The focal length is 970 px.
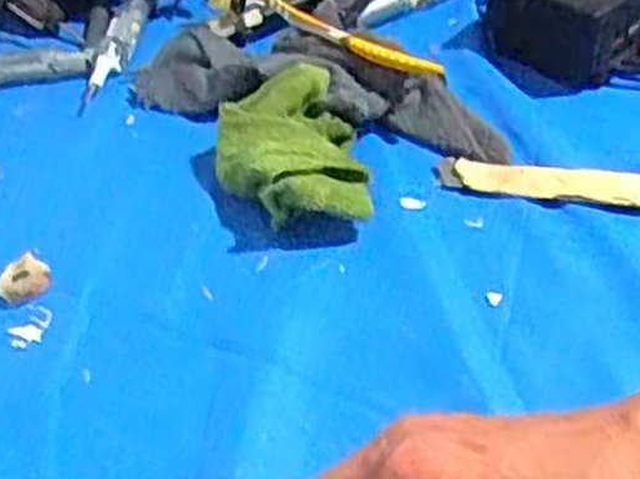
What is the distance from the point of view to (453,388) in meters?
0.41

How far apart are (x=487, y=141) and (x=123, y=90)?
22.3cm

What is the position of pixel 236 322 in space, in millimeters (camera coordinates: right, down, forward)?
(-38, 38, 444)

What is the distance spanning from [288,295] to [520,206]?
0.404ft

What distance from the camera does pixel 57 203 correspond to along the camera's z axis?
526mm

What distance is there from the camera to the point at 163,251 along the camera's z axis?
486mm

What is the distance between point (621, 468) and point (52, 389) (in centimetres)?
26.1

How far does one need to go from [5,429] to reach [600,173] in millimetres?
304

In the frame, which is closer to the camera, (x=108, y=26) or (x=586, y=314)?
(x=586, y=314)

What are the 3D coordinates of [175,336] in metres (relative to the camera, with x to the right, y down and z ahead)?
(-0.066, 0.045, 0.445)

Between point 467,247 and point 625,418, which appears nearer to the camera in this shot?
point 625,418

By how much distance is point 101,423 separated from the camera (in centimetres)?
41.4

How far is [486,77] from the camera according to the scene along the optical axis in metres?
0.55

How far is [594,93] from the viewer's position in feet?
1.77

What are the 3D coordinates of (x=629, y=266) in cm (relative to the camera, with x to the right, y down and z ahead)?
(14.1, 1.2, 44.3)

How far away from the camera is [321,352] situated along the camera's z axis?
0.43 meters

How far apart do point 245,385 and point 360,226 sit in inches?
4.19

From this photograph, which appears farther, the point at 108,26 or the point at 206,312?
the point at 108,26

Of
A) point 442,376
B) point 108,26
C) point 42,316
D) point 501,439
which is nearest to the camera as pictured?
point 501,439

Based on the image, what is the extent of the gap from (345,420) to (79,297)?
151mm

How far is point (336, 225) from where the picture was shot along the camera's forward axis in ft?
1.57

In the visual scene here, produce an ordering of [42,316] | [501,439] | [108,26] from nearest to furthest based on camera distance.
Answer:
[501,439], [42,316], [108,26]

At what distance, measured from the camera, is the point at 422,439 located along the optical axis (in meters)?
0.28
